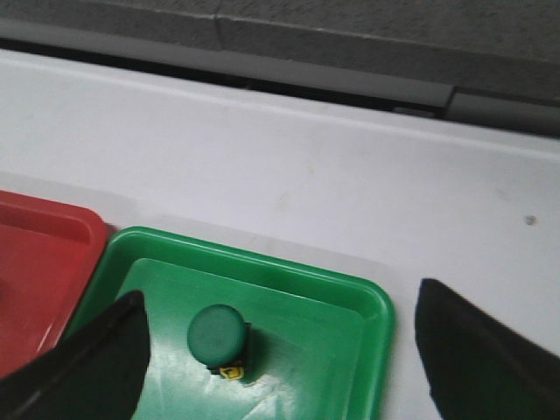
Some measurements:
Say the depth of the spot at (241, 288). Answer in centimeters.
Around 36.9cm
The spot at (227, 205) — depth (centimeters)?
Around 41.1cm
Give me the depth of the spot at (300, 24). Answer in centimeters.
Around 37.4cm
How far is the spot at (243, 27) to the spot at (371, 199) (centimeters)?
Around 19.4cm
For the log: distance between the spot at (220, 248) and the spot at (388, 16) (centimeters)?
Around 24.3cm
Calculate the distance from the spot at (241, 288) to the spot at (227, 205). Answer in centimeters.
Around 8.4cm
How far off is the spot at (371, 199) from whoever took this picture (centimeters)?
Around 40.1cm
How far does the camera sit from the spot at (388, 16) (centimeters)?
Around 37.0cm
